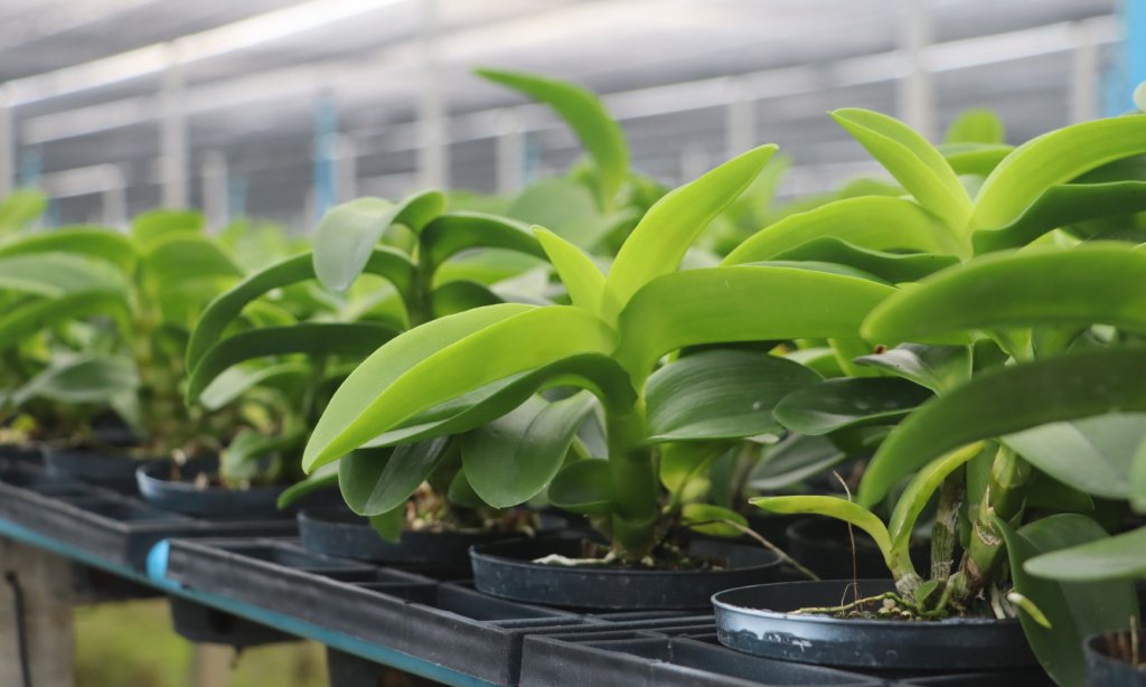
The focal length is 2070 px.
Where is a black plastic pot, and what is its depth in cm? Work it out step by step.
Pixel: (862, 637)
Opposite edges: (717, 614), (1034, 657)
Size in pixels = √((1034 − 717)² + (657 − 614)²) = 320 px
Physical size ≈ 10.2 cm
Depth = focal length × physical size ÷ size in pixels = 2070 × 10.2 ÷ 320 = 66.0 cm
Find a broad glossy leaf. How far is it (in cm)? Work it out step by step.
Pixel: (448, 368)
Opposite edges: (311, 436), (588, 312)
Size in pixels = √((588 − 311)² + (436 − 312)²) = 303 px
Physical size ≈ 10.2 cm
Depth = focal length × physical size ÷ size in pixels = 2070 × 10.2 ÷ 303 = 69.7 cm
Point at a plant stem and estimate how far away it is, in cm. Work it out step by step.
Pixel: (631, 482)
Opposite edges: (626, 408), (636, 560)
Size in pixels = √((636 − 626)² + (560 − 408)²) = 152 px
Physical size ≈ 5.9 cm
Depth = focal length × physical size ÷ size in pixels = 2070 × 5.9 ÷ 152 = 80.3 cm
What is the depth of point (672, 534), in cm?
84.3
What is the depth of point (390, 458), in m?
0.78
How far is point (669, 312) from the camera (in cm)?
73.3
